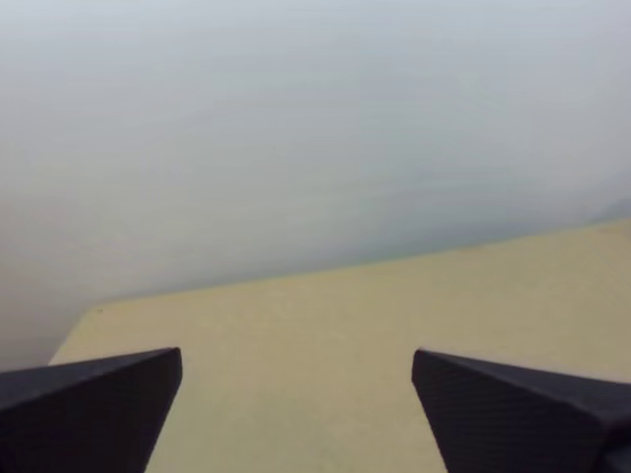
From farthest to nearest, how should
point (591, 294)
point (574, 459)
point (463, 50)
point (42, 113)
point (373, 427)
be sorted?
point (463, 50) → point (42, 113) → point (591, 294) → point (373, 427) → point (574, 459)

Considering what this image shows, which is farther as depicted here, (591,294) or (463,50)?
(463,50)

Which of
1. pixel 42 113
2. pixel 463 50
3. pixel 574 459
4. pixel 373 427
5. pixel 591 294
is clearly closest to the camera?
pixel 574 459

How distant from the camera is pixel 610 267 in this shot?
1.433 feet

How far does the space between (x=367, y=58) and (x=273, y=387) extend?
470mm

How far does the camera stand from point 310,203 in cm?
58.6

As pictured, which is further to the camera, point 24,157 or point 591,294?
point 24,157

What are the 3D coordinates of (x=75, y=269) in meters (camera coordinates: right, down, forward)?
(-0.375, 0.048, 0.535)

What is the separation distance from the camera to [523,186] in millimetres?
655

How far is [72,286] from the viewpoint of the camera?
54.0 centimetres

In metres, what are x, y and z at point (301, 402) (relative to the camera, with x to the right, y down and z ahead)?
(-0.009, 0.123, 0.275)

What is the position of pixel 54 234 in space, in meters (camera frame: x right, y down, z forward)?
(-0.402, -0.009, 0.515)

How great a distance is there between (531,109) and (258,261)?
0.553 metres

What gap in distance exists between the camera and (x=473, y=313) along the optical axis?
1.230 feet

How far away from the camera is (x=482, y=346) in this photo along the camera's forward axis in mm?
319

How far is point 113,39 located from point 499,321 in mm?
602

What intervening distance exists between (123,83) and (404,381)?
1.689 ft

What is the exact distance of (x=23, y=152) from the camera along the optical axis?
47.3cm

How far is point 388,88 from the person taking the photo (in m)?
0.563

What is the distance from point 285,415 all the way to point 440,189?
1.549ft

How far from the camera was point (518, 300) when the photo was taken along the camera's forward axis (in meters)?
0.388

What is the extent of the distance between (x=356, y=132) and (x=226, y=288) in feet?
0.961

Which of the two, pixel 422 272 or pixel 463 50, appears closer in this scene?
pixel 422 272
